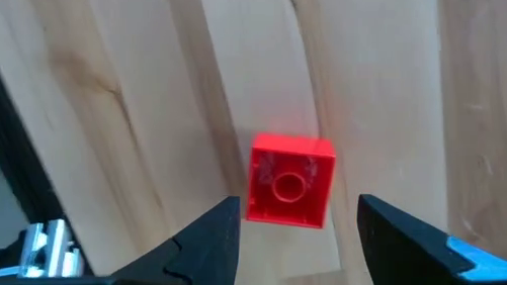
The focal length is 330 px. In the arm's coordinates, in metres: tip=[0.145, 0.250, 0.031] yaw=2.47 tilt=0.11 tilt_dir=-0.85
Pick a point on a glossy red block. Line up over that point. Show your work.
Glossy red block: pixel (292, 160)
Spot straight below the gripper: (304, 184)
Gap right in the picture ≈ -0.004 m
Gap up in the picture ≈ 0.010 m
Picture right, in the arm's axes = (cos(yaw), sin(yaw)) = (cos(2.47), sin(2.47)) = (-0.783, 0.622)
Picture up, in the arm's axes = (-sin(yaw), cos(yaw)) = (-0.622, -0.783)
Move = gap right × picture right + gap up × picture up = -0.004 × (-0.783, 0.622) + 0.010 × (-0.622, -0.783) = (-0.003, -0.010) m
Target = tip + move = (0.145, 0.250) + (-0.003, -0.010) = (0.142, 0.240) m
Length of the move = √((-0.003)² + (-0.010)²) = 0.010 m
Lined up before the move (within 0.02 m)? 0.010 < 0.02, so yes
